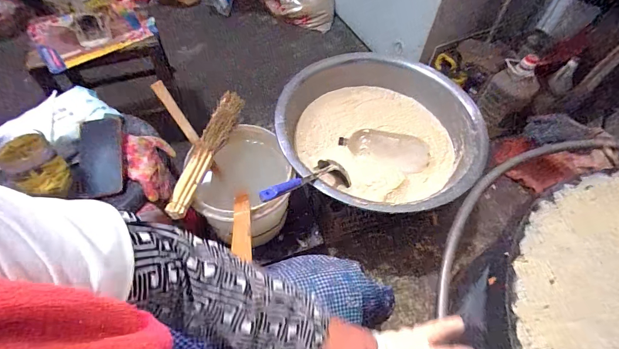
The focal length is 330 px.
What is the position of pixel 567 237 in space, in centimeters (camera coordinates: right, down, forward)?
(41.4, 10.0, 53.1)

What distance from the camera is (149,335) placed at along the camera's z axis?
0.24 meters

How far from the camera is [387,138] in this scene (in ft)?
2.95

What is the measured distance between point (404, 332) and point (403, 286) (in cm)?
64.1

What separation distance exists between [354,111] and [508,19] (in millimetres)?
826

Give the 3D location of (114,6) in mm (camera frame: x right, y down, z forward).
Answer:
(-612, -527, 1024)

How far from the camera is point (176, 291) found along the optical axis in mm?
307

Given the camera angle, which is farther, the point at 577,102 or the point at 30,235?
the point at 577,102

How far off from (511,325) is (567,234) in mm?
188

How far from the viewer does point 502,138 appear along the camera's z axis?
4.261ft

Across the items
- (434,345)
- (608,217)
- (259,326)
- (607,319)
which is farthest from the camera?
(608,217)

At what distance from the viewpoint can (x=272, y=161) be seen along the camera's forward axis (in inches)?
36.05

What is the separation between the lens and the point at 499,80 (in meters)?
1.20

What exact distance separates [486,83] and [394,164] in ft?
2.25

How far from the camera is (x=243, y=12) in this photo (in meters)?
1.78

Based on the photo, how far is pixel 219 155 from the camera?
2.980 feet

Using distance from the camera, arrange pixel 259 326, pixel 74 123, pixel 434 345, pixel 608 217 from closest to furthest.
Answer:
pixel 259 326
pixel 434 345
pixel 608 217
pixel 74 123

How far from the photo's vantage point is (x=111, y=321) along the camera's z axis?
223mm

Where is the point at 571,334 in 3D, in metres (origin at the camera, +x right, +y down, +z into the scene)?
(0.357, 0.218, 0.456)

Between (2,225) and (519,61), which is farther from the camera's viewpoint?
(519,61)

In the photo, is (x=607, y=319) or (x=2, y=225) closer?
(x=2, y=225)

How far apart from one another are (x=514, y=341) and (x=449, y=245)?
153mm

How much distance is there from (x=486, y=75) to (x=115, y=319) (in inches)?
55.44
